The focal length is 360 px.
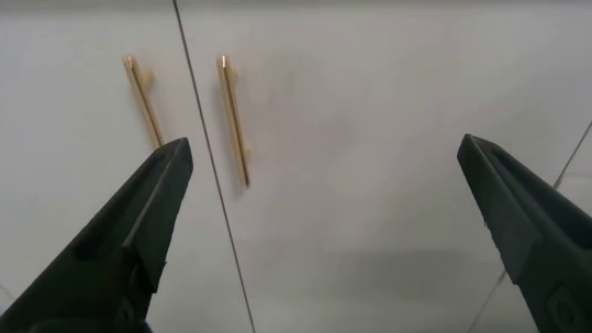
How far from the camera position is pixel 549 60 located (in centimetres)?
31.7

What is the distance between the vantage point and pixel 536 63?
319 millimetres

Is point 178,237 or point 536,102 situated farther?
point 178,237

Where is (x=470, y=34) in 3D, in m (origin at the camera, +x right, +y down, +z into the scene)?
(0.149, -0.113, 0.301)

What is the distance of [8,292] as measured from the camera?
1.947 feet

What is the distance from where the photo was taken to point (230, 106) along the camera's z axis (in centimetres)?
33.1

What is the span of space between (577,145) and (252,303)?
52.6cm

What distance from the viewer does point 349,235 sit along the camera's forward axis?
490 millimetres

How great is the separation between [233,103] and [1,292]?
1.872 feet

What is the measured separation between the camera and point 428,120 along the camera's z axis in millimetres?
362

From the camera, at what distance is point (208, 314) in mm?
650

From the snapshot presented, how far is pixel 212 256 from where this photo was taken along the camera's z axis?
52.9 centimetres

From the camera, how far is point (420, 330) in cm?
68.9

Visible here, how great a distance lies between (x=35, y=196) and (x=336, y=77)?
39.5 cm

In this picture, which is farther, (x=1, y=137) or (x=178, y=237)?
(x=178, y=237)

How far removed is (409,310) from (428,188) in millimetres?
313

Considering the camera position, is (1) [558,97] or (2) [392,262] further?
(2) [392,262]

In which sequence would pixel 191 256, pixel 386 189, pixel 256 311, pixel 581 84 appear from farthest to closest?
pixel 256 311
pixel 191 256
pixel 386 189
pixel 581 84

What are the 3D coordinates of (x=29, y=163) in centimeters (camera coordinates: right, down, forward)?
(-30.4, -0.4, 40.6)

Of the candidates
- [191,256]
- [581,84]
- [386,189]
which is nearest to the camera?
[581,84]

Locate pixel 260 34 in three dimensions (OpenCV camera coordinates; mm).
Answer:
(-30, -112, 304)

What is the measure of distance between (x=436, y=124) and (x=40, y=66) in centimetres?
38.4

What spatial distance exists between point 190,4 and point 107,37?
0.082m
